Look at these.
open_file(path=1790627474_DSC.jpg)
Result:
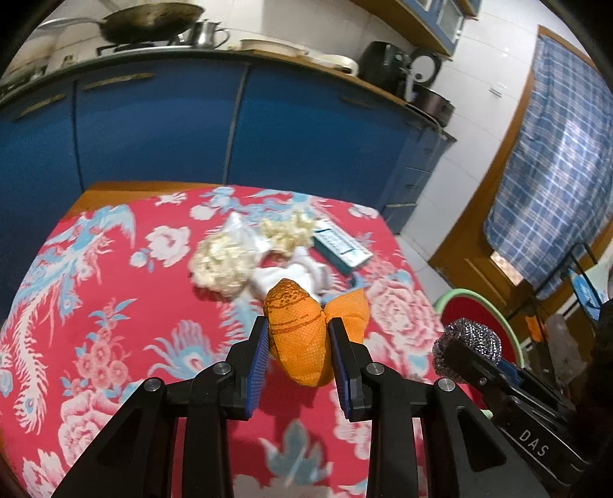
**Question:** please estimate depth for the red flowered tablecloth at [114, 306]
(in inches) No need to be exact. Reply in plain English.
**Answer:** The red flowered tablecloth at [114, 306] lies at roughly 7 inches from the camera.

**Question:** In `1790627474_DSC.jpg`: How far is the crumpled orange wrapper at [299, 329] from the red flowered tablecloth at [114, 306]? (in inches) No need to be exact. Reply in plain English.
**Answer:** Taking depth into account, the crumpled orange wrapper at [299, 329] and the red flowered tablecloth at [114, 306] are 8 inches apart.

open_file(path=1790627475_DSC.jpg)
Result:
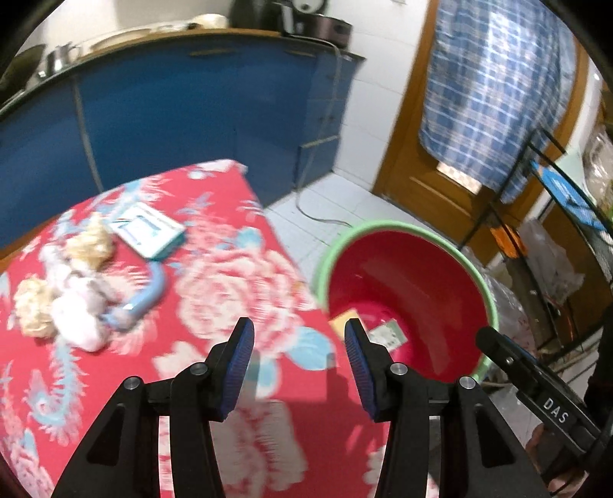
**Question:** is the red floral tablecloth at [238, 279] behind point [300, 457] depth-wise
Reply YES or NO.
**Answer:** YES

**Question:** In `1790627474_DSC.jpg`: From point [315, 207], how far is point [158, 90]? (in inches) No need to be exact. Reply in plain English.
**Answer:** The vector from point [315, 207] to point [158, 90] has a length of 16 inches.

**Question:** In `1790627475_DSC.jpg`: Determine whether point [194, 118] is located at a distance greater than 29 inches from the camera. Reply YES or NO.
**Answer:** NO

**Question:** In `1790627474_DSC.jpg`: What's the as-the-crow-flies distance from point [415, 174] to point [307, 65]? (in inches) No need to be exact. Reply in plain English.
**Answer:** The distance of point [415, 174] from point [307, 65] is about 36 inches.

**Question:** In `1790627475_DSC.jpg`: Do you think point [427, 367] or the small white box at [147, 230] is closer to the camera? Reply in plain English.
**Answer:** Weighing point [427, 367] against the small white box at [147, 230] for camera distance, the nearer is the small white box at [147, 230].

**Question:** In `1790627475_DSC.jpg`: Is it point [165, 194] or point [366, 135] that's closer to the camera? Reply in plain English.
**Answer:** Of the two, point [165, 194] and point [366, 135], the one nearest the camera is point [165, 194].

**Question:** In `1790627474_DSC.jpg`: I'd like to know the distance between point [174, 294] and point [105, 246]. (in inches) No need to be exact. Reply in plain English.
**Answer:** The vector from point [174, 294] to point [105, 246] has a length of 5 inches.

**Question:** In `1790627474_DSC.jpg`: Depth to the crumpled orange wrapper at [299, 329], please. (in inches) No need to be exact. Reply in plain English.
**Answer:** Along the camera's viewing axis, the crumpled orange wrapper at [299, 329] is 4 inches out.

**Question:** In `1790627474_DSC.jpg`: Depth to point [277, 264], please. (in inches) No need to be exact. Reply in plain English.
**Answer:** Point [277, 264] lies at roughly 11 inches from the camera.

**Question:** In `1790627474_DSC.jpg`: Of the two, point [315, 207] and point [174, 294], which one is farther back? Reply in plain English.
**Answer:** Between point [315, 207] and point [174, 294], the one lying at greater depth is point [315, 207].

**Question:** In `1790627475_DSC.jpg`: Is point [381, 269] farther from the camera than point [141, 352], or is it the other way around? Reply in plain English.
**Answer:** Of the two, point [381, 269] and point [141, 352], the farther is point [381, 269].

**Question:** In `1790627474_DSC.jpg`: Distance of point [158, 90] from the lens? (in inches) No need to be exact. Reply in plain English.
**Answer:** The depth of point [158, 90] is 13 inches.

